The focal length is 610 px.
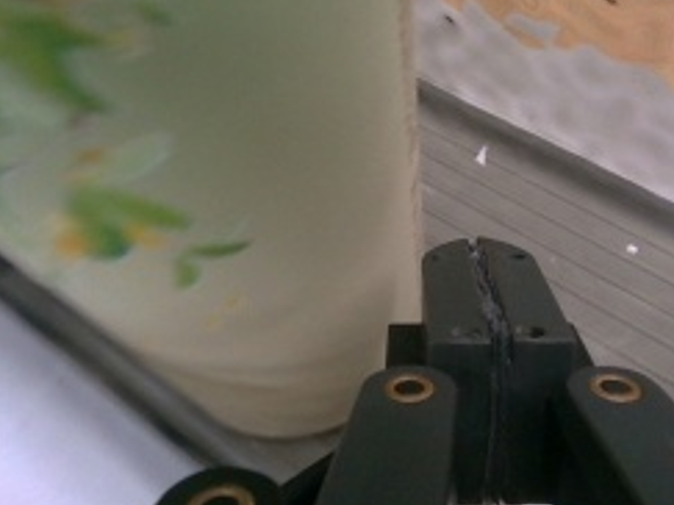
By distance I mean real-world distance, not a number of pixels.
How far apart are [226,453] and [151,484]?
22 millimetres

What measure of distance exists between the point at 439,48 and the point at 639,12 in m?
0.079

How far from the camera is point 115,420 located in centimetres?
18.9

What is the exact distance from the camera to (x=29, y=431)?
0.192 meters

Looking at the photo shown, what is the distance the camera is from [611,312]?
0.583 ft

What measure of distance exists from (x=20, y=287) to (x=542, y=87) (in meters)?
0.188

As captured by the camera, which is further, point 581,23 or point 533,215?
point 533,215

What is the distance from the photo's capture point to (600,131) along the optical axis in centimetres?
19.2

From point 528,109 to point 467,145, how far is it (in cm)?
2.5

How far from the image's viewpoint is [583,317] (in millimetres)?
178

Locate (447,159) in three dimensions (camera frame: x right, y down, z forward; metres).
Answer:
(0.041, -0.034, 0.215)

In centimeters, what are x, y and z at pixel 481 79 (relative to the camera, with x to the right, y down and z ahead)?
(5.2, -6.3, 21.2)

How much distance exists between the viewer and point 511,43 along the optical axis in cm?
18.9

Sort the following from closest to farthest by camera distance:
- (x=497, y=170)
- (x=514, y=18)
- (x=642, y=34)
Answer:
(x=642, y=34)
(x=514, y=18)
(x=497, y=170)

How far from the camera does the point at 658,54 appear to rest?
0.510ft

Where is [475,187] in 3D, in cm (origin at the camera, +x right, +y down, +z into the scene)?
(4.9, -2.3, 20.8)

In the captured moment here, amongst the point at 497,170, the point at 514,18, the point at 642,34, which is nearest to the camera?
the point at 642,34

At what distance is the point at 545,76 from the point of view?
19.0 cm

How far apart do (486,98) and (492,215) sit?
0.156ft

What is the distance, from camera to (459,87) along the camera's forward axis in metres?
0.224

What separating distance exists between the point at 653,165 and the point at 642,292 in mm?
43

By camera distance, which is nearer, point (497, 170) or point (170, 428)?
point (170, 428)
